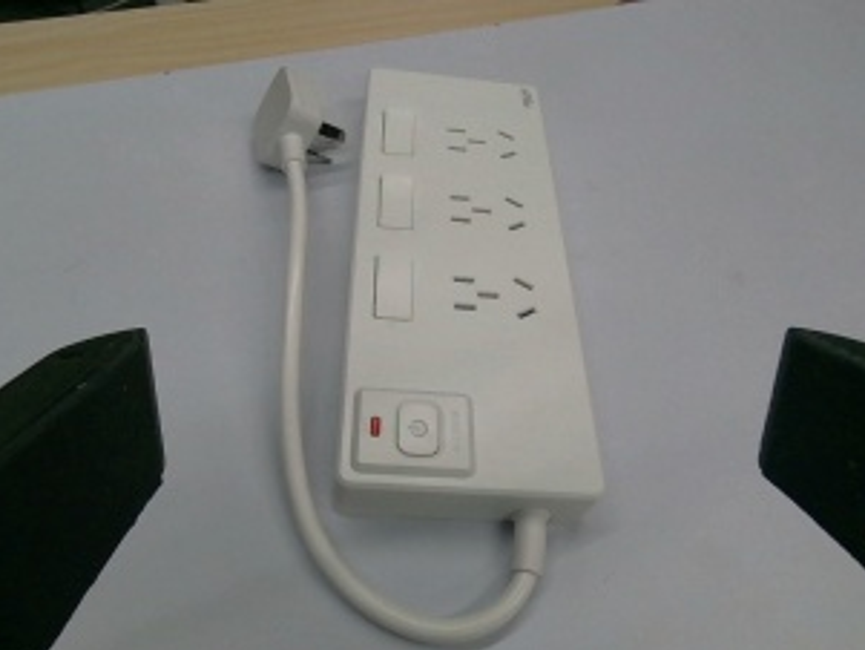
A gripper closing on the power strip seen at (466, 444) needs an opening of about 3.3 inches.
